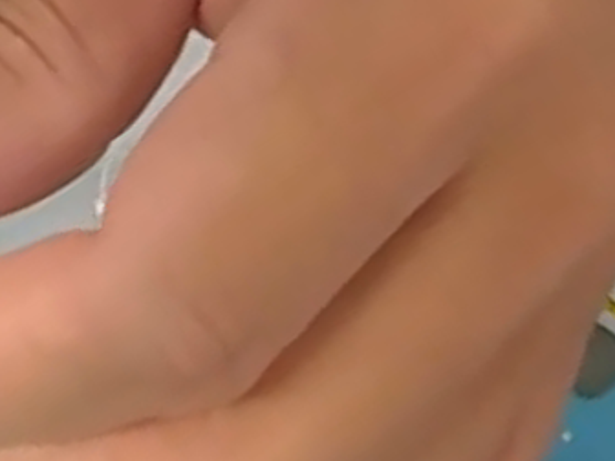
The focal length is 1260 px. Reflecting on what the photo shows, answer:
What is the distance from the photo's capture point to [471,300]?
0.126 metres

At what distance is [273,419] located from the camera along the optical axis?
0.118 meters

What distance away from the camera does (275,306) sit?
0.360 ft

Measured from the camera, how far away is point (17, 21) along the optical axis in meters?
0.135

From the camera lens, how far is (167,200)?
0.107 m

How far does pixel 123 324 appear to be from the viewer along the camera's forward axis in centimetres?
10.6

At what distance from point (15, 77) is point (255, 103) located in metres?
0.038

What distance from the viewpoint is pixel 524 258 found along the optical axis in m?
0.127

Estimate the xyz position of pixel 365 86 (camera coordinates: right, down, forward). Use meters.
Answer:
(0.005, -0.012, 0.108)

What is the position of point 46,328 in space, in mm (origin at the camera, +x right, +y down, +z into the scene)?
(-22, 8, 108)

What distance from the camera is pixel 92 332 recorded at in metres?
0.107

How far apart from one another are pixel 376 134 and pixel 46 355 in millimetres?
34

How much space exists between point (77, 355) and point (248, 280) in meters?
0.016

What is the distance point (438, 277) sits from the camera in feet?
0.397

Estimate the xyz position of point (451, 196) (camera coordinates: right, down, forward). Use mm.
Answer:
(13, -3, 117)

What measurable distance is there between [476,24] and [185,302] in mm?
36
